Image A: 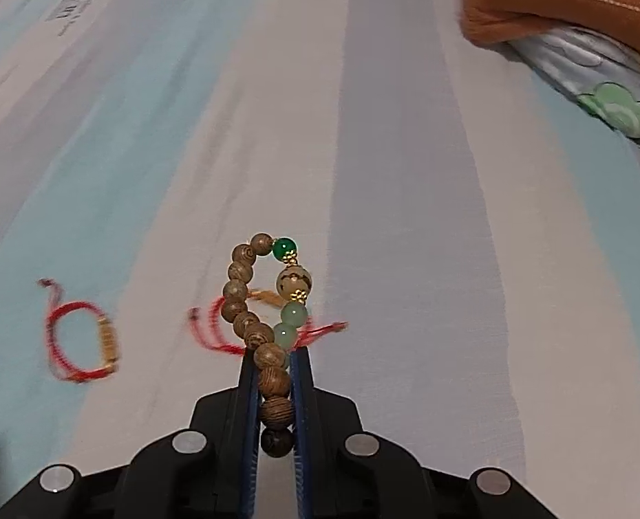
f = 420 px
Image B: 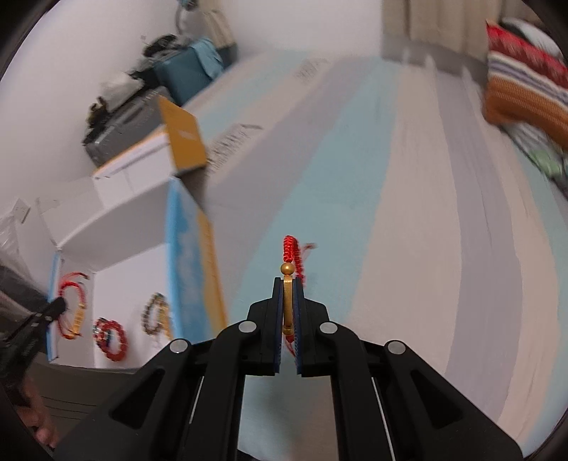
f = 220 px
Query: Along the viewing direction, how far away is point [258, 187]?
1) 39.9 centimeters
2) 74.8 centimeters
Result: 1
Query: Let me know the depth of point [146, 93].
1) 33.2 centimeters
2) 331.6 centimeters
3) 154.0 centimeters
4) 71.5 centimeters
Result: 4
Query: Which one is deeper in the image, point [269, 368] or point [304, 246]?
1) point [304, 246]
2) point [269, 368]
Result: 1
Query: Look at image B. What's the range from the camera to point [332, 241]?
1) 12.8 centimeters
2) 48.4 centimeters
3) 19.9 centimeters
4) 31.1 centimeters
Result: 4
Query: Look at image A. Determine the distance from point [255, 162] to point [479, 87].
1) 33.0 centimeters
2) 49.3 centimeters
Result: 1
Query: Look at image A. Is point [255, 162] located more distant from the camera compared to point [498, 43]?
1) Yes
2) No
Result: 2
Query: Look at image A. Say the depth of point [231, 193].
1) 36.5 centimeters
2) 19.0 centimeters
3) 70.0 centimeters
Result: 1
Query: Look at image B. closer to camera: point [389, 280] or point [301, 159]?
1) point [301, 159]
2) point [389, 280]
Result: 2
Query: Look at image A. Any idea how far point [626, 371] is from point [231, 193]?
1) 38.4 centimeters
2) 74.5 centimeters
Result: 1
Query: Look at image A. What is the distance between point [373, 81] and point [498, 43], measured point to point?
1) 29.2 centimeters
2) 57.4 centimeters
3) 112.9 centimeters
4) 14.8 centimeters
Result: 1
